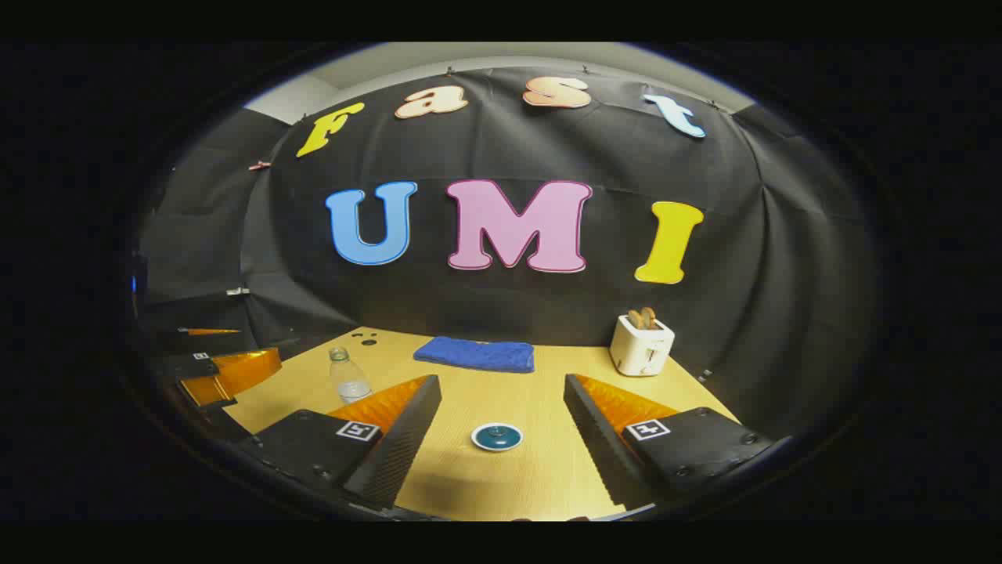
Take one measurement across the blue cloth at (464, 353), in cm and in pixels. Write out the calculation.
True span ≈ 34.9 cm
Opposite edges: (417, 350), (533, 358)
Span in the image = √((533 − 417)² + (358 − 350)²) = 116 px
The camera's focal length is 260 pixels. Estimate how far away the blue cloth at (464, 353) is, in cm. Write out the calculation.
Distance = focal length × true span / span in the image = 260 × 34.9 / 116 = 78.2 cm
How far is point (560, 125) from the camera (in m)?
0.532
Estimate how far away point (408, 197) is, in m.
0.650
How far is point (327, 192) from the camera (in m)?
0.653
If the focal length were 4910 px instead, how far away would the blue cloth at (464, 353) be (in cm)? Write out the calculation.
Distance = focal length × true span / span in the image = 4910 × 34.9 / 116 = 1477.2 cm
